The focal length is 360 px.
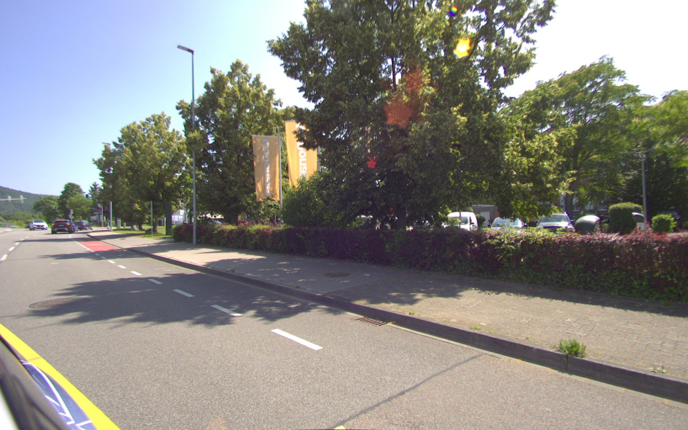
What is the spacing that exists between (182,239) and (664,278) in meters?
22.0

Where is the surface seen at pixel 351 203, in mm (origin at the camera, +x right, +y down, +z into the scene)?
(397, -315, 11001)

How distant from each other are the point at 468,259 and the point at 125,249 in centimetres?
1778

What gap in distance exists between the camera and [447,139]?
26.6 feet

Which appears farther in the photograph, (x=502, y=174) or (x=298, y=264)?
(x=298, y=264)

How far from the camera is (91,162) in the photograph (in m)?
31.3

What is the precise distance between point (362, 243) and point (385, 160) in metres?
2.47

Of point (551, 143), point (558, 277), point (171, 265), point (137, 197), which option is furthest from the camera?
point (137, 197)

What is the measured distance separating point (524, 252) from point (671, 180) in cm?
3301

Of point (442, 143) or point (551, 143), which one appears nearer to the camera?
point (442, 143)

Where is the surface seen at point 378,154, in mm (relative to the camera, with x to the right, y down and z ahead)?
(1148, -1659, 10281)

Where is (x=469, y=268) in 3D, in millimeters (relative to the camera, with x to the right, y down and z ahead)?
(2826, 1155, 7701)

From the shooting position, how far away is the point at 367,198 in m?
10.8

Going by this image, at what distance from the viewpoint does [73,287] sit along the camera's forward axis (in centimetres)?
783

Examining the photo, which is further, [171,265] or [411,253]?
[171,265]

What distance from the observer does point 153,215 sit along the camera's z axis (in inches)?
1387

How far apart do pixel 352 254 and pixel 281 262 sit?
218 cm

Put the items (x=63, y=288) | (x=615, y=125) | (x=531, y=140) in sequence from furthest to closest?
(x=615, y=125) → (x=531, y=140) → (x=63, y=288)

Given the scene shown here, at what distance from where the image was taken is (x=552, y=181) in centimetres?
942

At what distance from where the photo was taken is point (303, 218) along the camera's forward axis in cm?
1450

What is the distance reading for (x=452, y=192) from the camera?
8599mm

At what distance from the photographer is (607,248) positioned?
19.6 feet

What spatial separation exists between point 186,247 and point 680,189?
37354 mm
